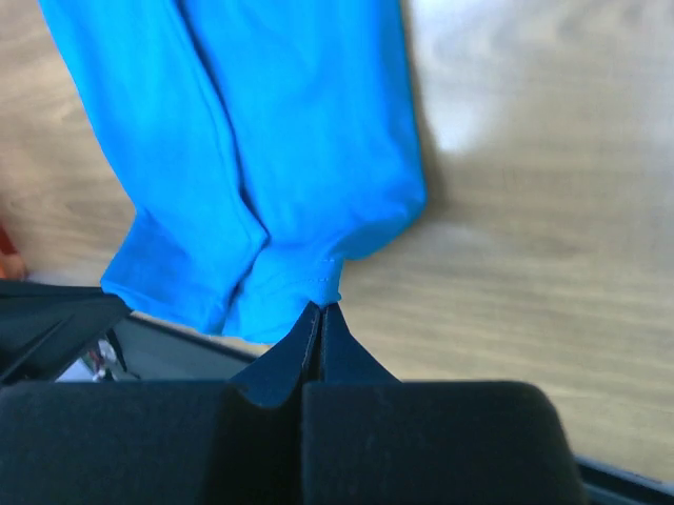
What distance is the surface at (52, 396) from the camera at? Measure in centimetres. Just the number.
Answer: 3.4
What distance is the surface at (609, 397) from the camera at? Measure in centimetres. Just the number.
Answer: 17.5
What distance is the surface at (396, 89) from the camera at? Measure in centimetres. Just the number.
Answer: 15.4
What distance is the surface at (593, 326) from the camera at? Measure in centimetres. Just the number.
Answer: 16.4
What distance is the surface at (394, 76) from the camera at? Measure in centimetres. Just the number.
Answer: 15.1
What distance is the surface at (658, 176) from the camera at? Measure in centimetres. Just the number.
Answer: 12.9
